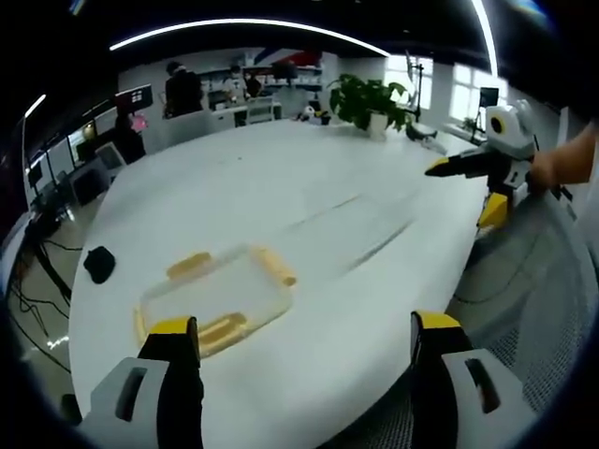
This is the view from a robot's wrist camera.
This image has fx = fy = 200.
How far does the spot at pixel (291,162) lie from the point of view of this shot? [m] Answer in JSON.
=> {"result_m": 0.510}
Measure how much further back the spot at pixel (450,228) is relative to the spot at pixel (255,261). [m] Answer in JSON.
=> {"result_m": 0.047}
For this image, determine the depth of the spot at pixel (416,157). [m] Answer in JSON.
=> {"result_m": 0.600}
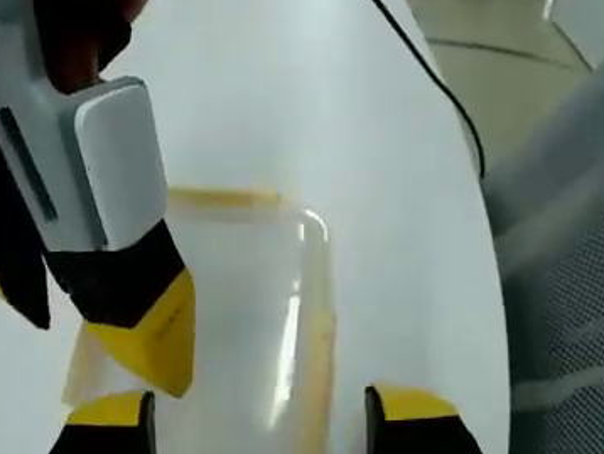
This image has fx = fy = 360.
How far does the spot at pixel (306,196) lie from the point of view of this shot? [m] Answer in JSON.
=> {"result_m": 0.263}
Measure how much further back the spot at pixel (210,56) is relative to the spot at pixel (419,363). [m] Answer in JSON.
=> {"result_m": 0.169}
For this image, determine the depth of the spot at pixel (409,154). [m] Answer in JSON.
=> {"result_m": 0.280}
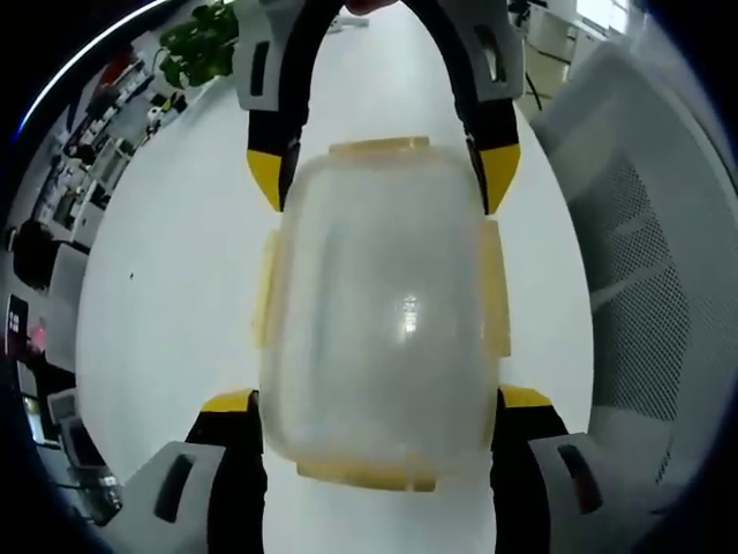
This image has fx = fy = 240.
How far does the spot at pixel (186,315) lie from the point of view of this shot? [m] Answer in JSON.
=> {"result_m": 0.205}
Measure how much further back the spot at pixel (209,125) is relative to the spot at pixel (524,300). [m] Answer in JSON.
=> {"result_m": 0.180}
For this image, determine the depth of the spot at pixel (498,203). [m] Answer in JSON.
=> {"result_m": 0.116}
